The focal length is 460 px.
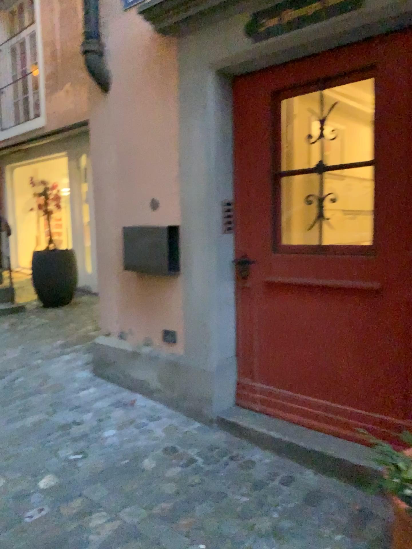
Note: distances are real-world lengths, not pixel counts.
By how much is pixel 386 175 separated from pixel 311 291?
2.21ft

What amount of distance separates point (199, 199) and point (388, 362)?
1278 mm

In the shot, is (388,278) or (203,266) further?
(203,266)

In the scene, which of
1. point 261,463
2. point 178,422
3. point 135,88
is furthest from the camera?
point 135,88

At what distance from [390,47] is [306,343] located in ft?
4.72

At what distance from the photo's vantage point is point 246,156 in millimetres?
2562

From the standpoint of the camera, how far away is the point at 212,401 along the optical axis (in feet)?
8.52

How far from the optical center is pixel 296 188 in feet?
12.3

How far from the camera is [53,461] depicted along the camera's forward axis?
220 centimetres

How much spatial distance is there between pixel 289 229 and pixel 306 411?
5.63 feet

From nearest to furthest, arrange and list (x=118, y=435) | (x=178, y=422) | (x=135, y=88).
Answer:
(x=118, y=435) < (x=178, y=422) < (x=135, y=88)

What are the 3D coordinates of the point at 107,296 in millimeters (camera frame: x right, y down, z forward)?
(-682, 192, 3188)

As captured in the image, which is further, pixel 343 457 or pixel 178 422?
pixel 178 422

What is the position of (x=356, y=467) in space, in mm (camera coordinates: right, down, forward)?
(680, 896, 2057)

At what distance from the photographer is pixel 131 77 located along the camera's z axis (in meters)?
2.86

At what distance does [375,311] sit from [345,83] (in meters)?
1.08

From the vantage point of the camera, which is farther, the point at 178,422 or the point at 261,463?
the point at 178,422

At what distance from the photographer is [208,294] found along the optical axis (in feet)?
8.44

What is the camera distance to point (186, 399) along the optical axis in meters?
2.71

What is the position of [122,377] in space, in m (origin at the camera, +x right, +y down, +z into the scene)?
(-0.56, 0.74, 3.08)

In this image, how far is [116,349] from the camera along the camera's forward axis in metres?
3.14

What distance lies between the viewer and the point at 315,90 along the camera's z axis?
2279 mm

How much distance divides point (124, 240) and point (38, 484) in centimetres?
144
